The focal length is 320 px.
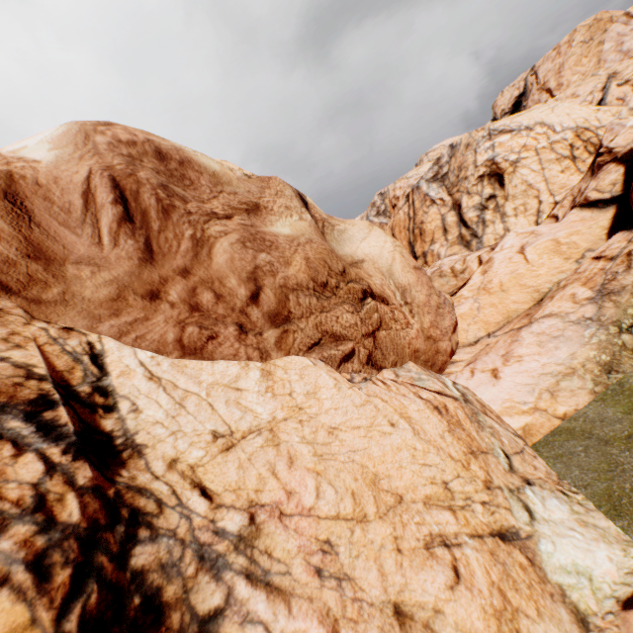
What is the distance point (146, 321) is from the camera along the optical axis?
7.05 m

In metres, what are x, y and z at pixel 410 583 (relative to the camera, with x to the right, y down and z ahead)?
(1.39, 3.91, 4.65)

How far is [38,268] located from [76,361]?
7.44ft

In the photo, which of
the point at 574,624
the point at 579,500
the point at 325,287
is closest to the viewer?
the point at 574,624

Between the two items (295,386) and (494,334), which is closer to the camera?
(295,386)

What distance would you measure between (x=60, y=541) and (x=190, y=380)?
3761 mm

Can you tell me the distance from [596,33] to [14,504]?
95.0m

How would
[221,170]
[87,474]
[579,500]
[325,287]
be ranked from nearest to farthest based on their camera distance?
[87,474] → [579,500] → [325,287] → [221,170]

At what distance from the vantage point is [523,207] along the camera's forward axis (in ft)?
80.8

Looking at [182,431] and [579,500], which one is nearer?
[182,431]

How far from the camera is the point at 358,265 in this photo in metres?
12.5

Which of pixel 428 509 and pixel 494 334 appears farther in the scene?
pixel 494 334

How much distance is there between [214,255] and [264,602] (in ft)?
23.2

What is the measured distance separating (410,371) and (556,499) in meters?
4.97

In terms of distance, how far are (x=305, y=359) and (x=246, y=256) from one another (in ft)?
10.8

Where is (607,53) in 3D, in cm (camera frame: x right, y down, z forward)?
(5272, -4753, 5728)

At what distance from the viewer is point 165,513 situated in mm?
4504

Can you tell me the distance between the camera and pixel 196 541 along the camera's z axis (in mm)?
4449

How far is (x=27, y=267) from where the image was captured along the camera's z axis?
654 centimetres

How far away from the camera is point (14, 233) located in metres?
6.54

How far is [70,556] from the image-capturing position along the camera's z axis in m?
3.40

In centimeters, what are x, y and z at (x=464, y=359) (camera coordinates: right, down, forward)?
(648, 189, 1387)

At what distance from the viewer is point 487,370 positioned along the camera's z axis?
11695 millimetres
